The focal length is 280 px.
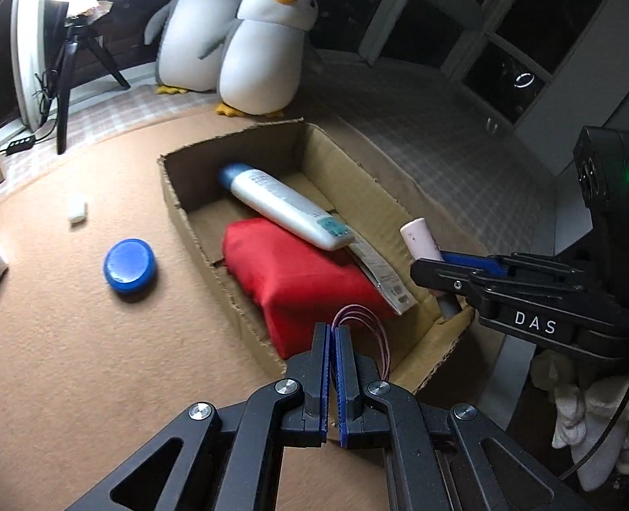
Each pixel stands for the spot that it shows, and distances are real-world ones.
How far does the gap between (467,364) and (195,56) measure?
1.815ft

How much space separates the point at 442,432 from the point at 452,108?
3.268 feet

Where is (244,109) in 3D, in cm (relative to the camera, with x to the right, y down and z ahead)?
(-10.5, -21.2, 35.8)

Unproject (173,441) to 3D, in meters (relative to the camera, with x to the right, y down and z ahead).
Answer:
(-0.037, 0.047, 0.053)

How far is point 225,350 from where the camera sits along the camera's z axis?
0.661 ft

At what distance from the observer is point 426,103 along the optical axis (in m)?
0.688

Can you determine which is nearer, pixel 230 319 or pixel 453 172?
pixel 230 319

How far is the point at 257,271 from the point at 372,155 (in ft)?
0.987

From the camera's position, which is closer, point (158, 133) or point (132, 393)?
point (132, 393)

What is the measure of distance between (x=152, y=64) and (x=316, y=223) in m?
0.502

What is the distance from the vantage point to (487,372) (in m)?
0.253

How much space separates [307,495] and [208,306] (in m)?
0.172

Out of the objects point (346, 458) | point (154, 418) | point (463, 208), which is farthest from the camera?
point (463, 208)

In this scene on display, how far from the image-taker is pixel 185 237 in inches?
8.38

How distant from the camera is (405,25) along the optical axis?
70.4cm

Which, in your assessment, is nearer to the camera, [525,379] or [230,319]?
[230,319]

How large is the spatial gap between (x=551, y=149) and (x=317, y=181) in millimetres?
1420

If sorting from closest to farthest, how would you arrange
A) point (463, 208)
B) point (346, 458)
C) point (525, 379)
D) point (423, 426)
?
1. point (423, 426)
2. point (346, 458)
3. point (525, 379)
4. point (463, 208)

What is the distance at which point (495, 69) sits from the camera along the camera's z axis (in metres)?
0.966

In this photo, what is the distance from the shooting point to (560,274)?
126 millimetres

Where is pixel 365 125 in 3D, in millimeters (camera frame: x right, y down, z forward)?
(91, -239, 465)

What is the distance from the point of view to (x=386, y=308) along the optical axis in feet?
0.696

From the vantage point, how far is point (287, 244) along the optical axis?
209 millimetres
